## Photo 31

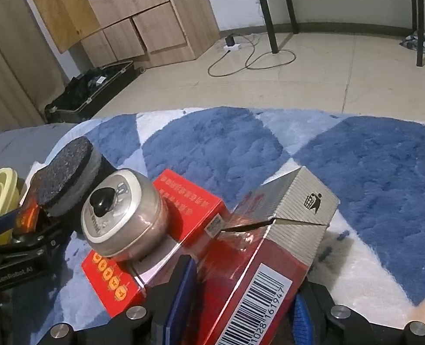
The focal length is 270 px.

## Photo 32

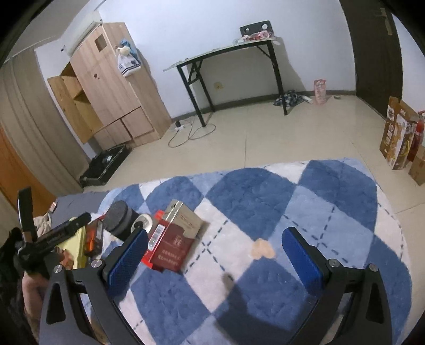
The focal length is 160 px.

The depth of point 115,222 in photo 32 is 9.8 inches.
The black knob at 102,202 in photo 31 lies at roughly 5.1 inches from the camera.
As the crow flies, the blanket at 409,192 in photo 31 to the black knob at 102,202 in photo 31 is 6.7 inches.
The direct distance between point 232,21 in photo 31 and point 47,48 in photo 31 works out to 63.8 inches.
